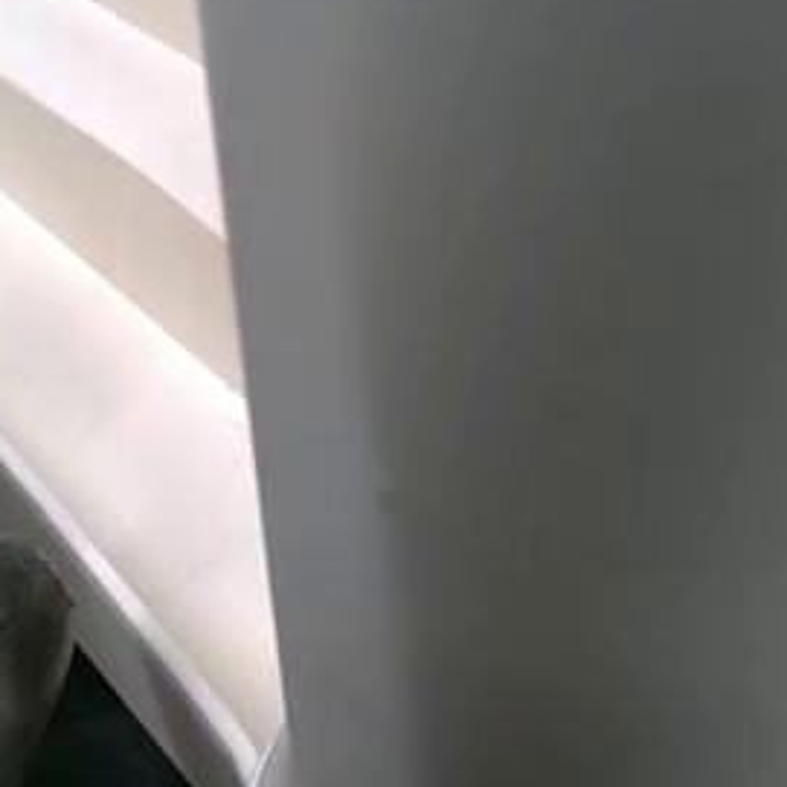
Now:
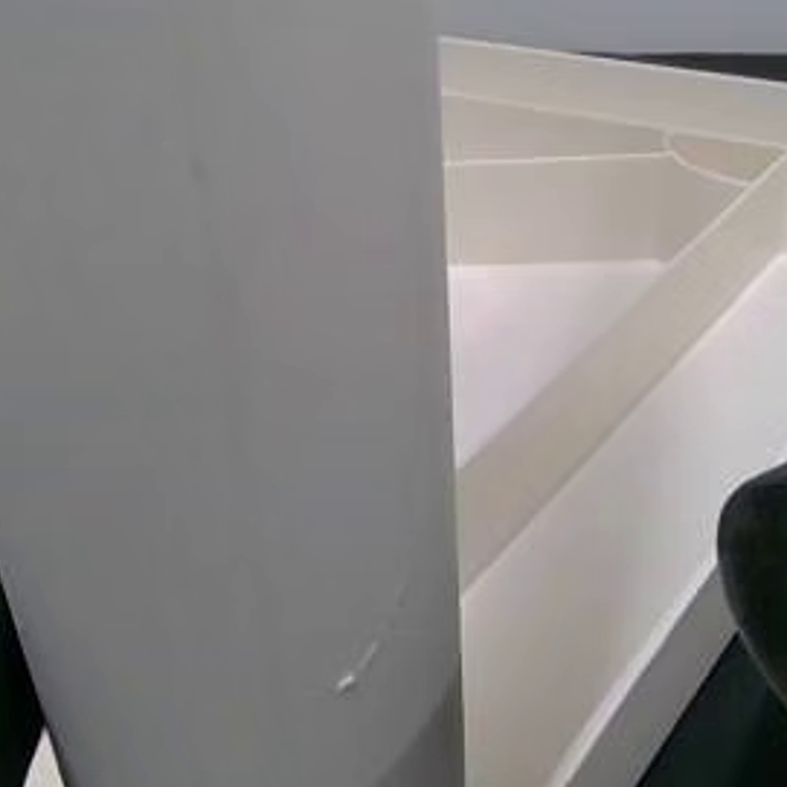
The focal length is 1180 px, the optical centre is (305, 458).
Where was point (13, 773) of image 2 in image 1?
on the gripper
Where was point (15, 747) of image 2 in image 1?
on the gripper
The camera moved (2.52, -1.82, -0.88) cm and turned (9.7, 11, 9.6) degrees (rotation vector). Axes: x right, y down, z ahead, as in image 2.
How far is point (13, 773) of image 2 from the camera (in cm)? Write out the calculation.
Match in image 1: it moves with the camera, so can't triangulate
Depth ~ 7.8 cm
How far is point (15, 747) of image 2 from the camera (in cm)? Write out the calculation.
Match in image 1: it moves with the camera, so can't triangulate
Depth ~ 7.8 cm
